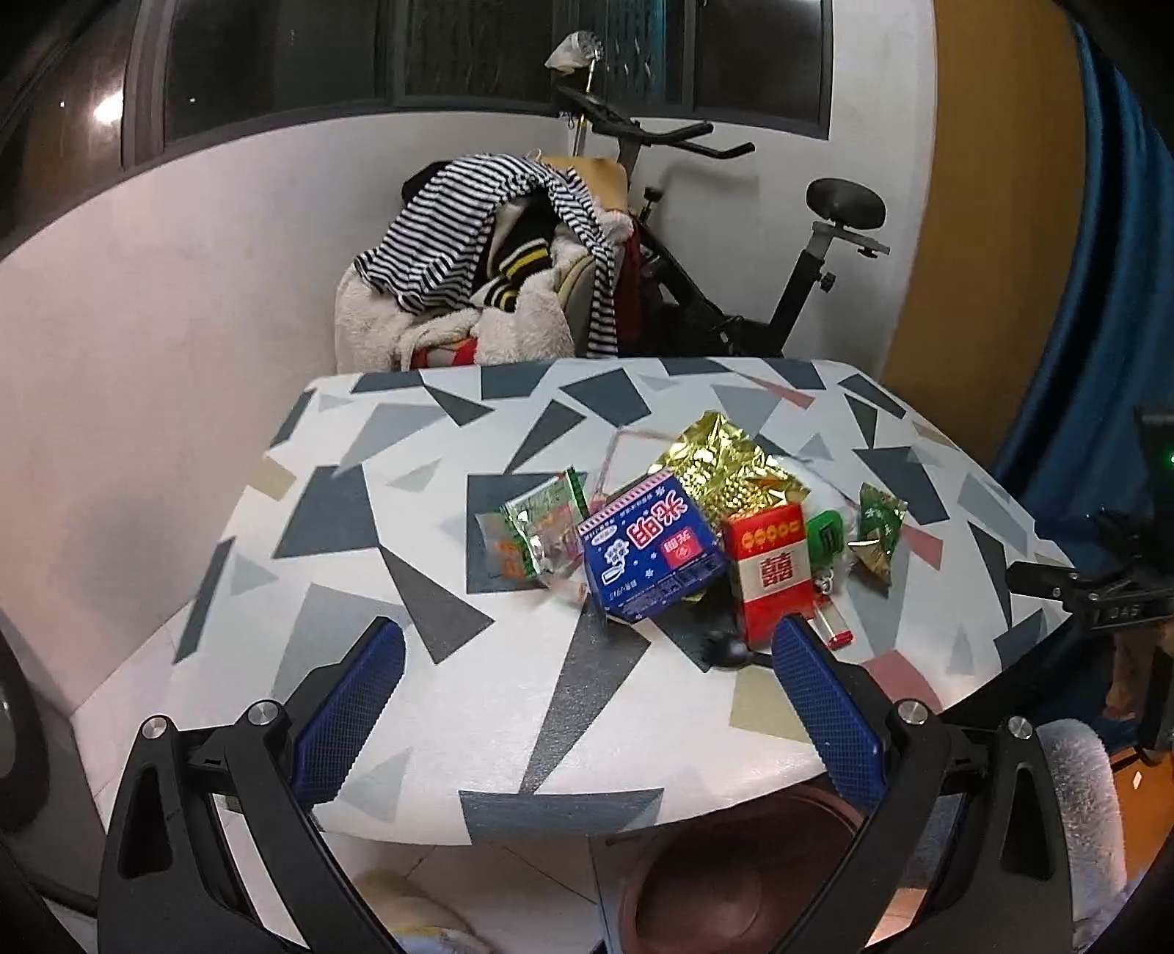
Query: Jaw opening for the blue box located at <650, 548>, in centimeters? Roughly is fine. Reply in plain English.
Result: A grasp on the blue box located at <650, 548> requires a jaw opening of about 9 cm.
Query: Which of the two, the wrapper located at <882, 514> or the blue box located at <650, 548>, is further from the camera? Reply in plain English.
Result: Of the wrapper located at <882, 514> and the blue box located at <650, 548>, the one sitting further away is the wrapper.
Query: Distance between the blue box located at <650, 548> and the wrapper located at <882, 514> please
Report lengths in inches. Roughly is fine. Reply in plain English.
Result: The distance from the blue box located at <650, 548> to the wrapper located at <882, 514> is 10 in.
